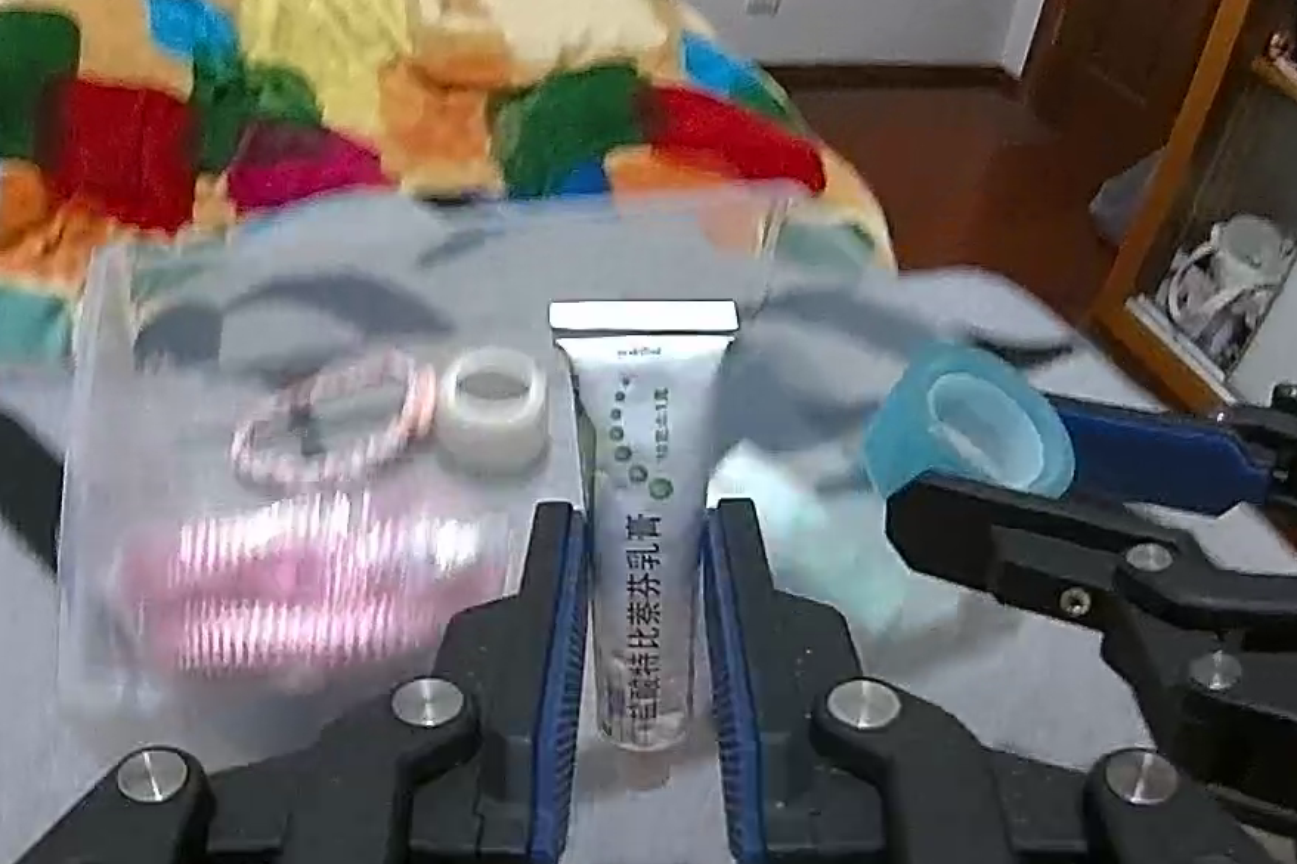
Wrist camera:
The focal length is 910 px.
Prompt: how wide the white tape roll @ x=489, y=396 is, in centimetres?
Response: 3.6 cm.

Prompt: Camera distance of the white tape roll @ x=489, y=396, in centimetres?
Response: 30.5 cm.

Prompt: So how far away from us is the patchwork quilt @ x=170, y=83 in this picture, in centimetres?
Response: 64.6 cm.

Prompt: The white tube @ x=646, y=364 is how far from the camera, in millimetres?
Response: 114 mm.

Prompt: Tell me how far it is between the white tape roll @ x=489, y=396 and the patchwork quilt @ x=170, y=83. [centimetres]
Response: 52.1 cm.

